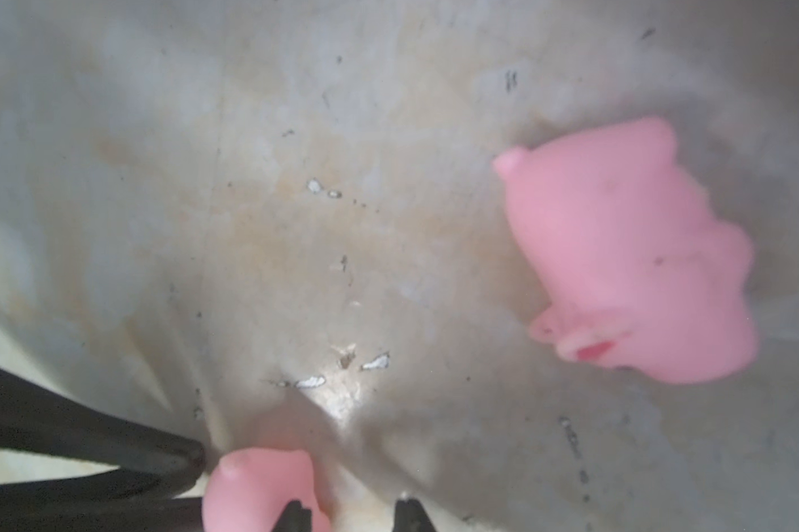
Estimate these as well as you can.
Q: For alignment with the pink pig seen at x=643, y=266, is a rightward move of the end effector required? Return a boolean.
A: true
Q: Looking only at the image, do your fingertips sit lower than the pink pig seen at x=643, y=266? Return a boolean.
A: true
